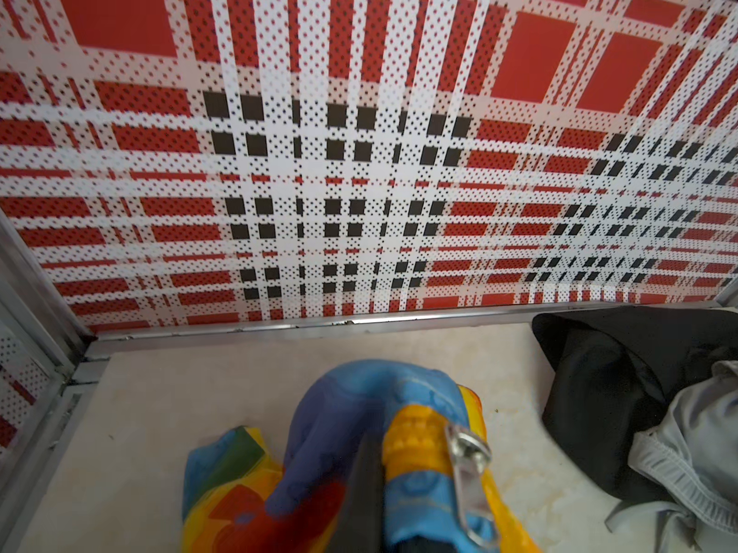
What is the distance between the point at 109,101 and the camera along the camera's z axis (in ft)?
0.919

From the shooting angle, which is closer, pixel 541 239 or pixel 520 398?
pixel 520 398

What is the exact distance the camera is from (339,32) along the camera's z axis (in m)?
0.272

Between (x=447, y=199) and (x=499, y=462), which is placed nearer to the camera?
(x=499, y=462)

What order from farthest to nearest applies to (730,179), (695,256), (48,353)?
(695,256) → (730,179) → (48,353)

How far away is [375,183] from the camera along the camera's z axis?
37.7 cm

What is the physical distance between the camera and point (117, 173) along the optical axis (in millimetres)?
319

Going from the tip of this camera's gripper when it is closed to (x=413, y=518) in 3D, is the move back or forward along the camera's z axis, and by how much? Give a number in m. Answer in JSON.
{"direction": "back", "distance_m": 0.033}

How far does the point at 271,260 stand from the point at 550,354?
433mm

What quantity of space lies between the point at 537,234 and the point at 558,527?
14.18 inches

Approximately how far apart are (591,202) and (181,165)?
1.789 ft

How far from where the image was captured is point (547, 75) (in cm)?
32.1

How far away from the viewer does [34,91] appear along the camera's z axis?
0.269 metres

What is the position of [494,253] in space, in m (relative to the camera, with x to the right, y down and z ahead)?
(0.208, -0.035, 0.498)

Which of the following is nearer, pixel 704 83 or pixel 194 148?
pixel 194 148

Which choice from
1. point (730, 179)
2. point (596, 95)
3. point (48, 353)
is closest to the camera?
point (596, 95)

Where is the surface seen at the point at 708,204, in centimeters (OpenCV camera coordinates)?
(57.8, -11.4, 48.9)

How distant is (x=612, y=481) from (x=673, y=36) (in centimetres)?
46.5

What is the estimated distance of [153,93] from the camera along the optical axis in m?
0.282

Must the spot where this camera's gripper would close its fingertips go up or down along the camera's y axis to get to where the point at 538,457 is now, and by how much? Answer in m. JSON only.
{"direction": "down", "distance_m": 0.152}

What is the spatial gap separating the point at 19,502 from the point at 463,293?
56.7 centimetres

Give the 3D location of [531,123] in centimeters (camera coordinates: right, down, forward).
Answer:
(19.4, -17.0, 35.5)

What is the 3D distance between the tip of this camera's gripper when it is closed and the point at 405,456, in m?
0.022

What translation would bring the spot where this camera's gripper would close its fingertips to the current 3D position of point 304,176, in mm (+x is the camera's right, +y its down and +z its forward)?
(-77, -156, 261)

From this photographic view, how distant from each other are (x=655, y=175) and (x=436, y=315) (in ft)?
1.263

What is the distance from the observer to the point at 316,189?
0.368 metres

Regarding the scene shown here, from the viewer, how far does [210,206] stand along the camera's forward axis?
0.359 m
